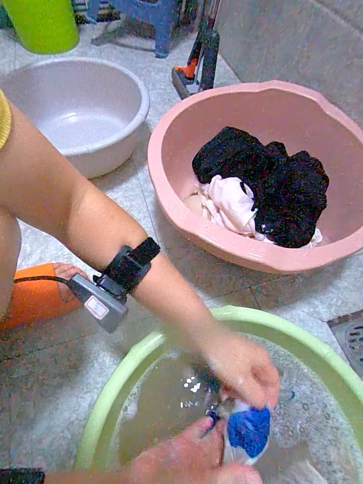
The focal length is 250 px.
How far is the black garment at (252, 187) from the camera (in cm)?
56.4
